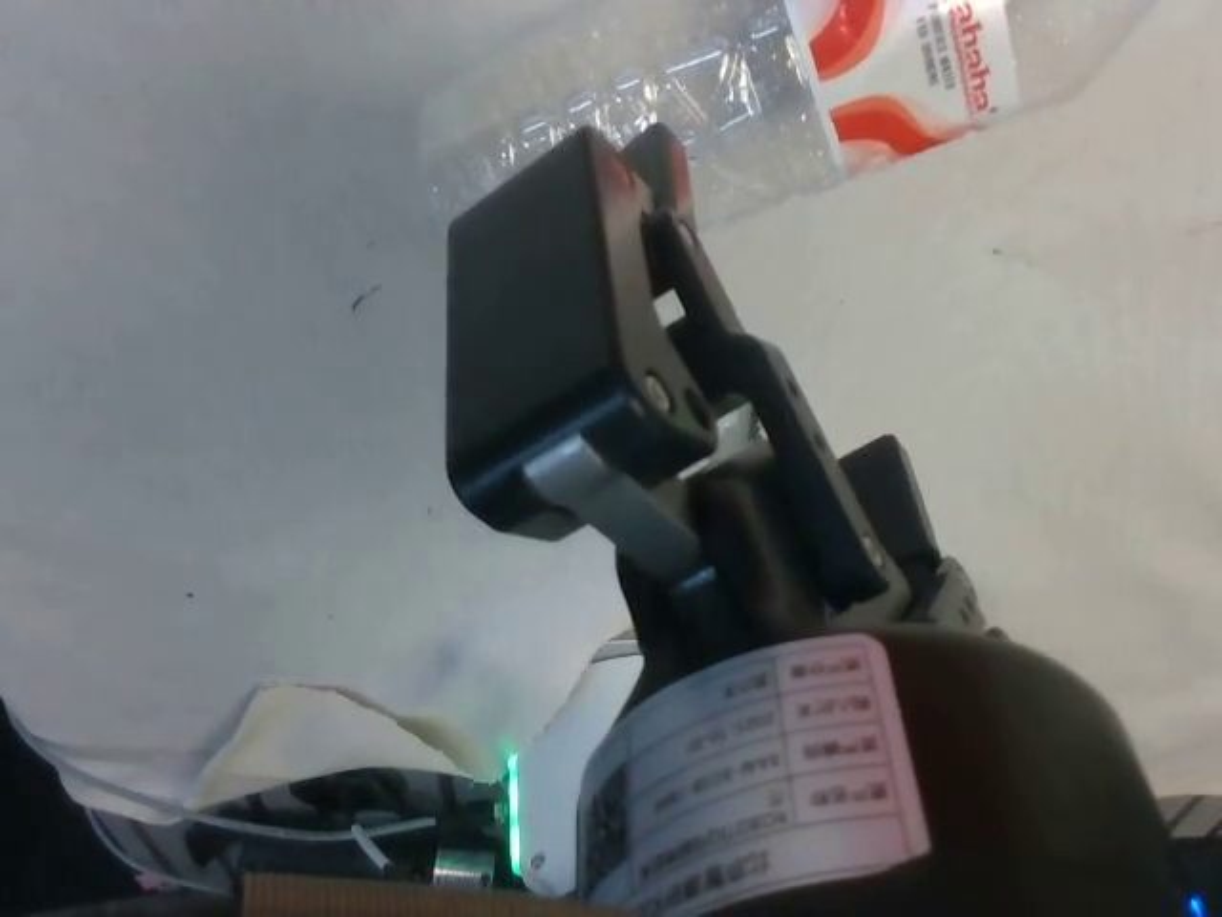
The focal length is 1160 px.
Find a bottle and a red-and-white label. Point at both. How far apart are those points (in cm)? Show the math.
Bottle: pixel (791, 96), depth ≈ 29.6 cm
Red-and-white label: pixel (913, 75), depth ≈ 29.0 cm
Gap across the image ≈ 3.0 cm
Depth gap = 29.6 - 29.0 = 0.6 cm
Total distance = √(gap across the image² + depth gap²) = √(3.0² + 0.6²) = 3.1 cm
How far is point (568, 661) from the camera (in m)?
0.566
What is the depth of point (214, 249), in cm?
39.5
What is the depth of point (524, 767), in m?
0.598
